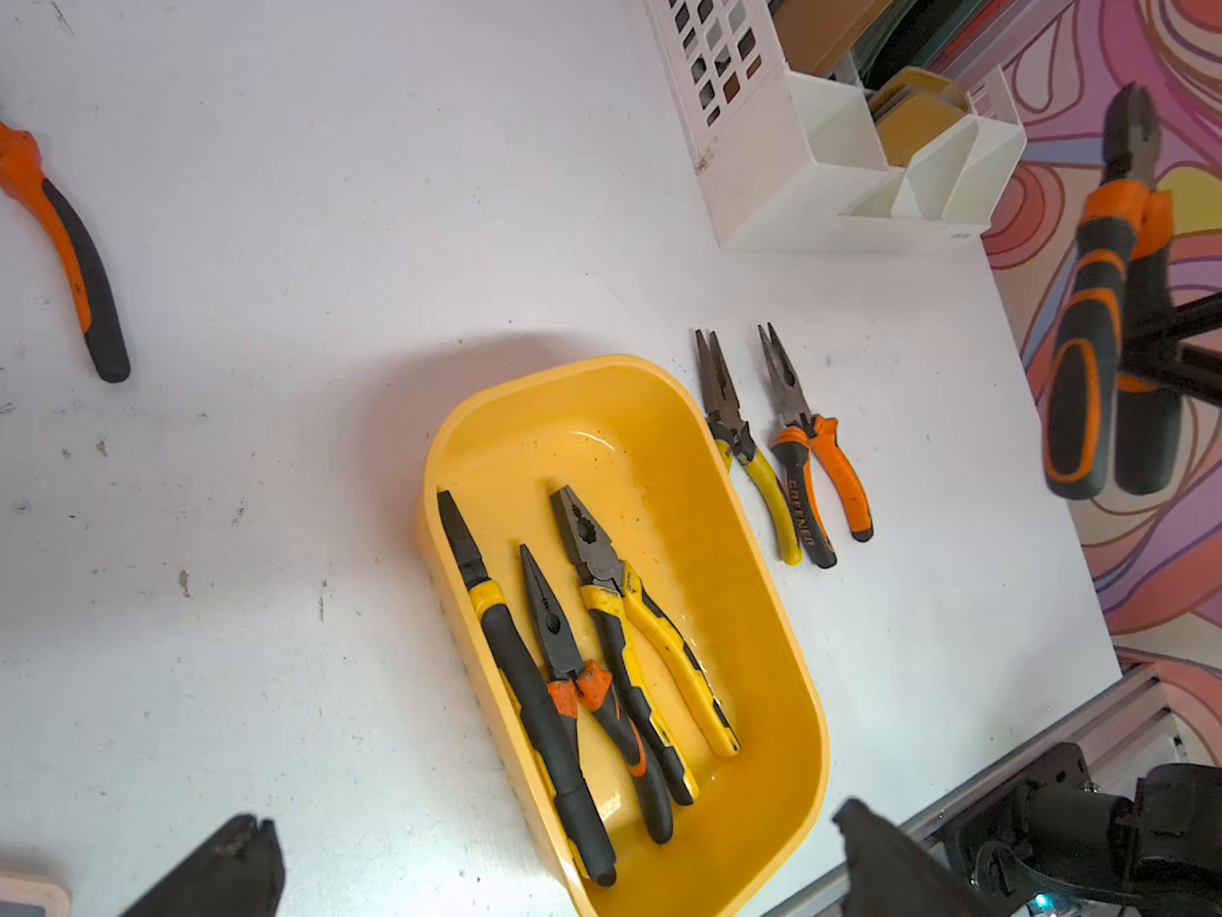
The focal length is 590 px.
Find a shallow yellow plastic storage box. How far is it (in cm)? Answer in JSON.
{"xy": [598, 424], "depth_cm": 35.0}
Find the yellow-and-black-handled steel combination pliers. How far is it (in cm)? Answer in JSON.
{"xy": [710, 362], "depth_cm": 40.6}
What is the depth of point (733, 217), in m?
0.43
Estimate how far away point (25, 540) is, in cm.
23.3
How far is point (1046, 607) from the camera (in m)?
0.54
